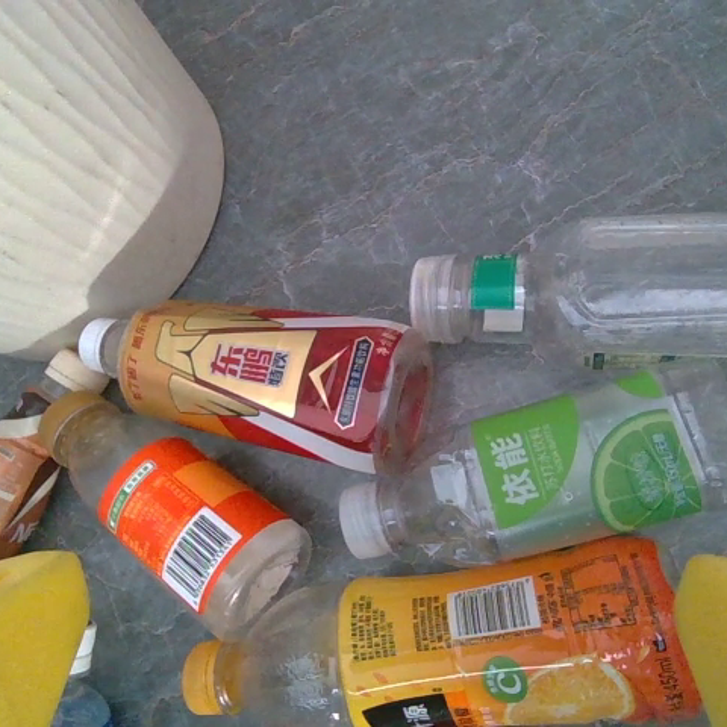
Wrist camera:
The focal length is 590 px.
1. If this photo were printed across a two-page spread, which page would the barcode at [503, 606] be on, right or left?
right
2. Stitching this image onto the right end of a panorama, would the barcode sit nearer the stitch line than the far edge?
no
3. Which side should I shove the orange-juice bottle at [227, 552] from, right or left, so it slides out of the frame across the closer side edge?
right
